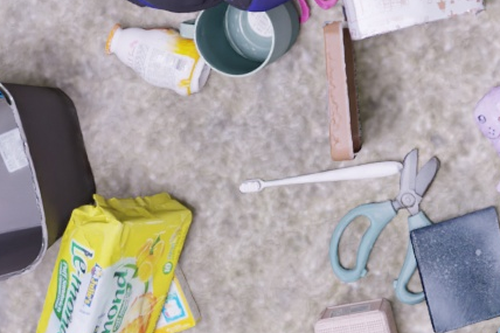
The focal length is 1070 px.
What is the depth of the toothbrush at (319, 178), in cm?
115.6
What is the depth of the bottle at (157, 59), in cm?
114.0
